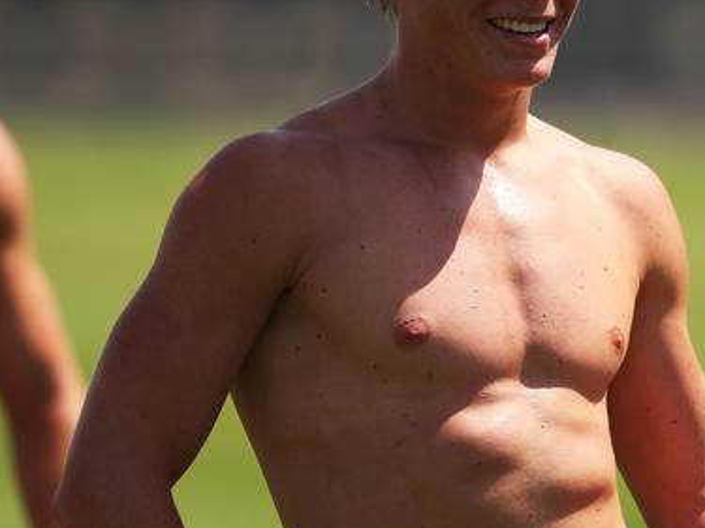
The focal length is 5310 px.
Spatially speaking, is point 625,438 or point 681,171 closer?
point 625,438

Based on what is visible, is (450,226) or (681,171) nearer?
(450,226)

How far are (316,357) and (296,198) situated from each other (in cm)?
29

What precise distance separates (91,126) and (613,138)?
31.7 feet

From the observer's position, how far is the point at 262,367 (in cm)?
957

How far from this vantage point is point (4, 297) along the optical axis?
13.5 metres

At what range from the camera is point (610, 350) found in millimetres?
10010

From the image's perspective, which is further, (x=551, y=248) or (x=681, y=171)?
(x=681, y=171)

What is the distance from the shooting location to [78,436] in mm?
9418

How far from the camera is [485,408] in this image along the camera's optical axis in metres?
9.62

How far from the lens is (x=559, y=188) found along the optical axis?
1020 centimetres

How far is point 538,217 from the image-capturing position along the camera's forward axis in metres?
10.1

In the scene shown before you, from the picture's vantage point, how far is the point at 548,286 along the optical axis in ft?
32.5

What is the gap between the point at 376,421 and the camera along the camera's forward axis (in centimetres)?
946

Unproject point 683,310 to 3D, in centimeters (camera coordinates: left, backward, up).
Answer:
(-66, -1051, -9)

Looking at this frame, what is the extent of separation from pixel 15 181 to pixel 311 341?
4218mm

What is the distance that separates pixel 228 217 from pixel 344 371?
37 centimetres

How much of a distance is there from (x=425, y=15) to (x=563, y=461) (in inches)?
35.0

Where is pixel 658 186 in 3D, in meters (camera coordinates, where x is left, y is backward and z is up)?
(-0.61, -10.57, 0.15)

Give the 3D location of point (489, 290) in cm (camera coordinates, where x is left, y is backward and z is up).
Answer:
(-25, -978, -5)

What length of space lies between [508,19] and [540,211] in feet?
1.63
